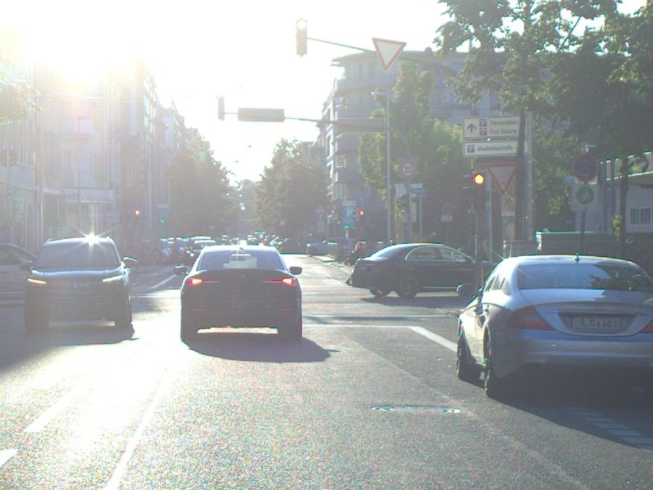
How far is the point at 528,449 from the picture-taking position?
15985mm

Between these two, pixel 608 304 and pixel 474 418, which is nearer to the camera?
pixel 474 418

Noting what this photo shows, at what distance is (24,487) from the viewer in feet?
42.7

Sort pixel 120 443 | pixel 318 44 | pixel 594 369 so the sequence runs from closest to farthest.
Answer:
pixel 120 443 < pixel 594 369 < pixel 318 44

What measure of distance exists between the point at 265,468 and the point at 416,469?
989 mm

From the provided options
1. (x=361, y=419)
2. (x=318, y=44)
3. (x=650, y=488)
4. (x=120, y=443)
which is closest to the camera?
(x=650, y=488)

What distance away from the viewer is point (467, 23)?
1790 inches

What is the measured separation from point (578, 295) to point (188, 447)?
6.79 metres

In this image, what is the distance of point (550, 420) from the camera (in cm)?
1886

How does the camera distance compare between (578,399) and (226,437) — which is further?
(578,399)

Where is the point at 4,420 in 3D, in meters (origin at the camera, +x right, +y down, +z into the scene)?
(-2.57, 1.39, 17.83)

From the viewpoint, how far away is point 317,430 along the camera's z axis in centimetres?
1699

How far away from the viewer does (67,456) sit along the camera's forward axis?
14.9 meters

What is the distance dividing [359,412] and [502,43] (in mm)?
25896

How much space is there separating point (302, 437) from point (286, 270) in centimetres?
1724

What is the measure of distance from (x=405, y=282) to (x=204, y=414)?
41.8m

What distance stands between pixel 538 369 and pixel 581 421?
2215 mm

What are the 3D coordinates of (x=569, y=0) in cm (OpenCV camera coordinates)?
(474, -473, 4404)

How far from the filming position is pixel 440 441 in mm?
16450

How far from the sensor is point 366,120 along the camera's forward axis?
78018 millimetres

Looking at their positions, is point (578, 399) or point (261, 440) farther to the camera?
point (578, 399)

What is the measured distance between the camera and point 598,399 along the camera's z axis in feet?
71.2

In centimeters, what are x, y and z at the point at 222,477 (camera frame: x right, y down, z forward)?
(-63, 139, 1354)
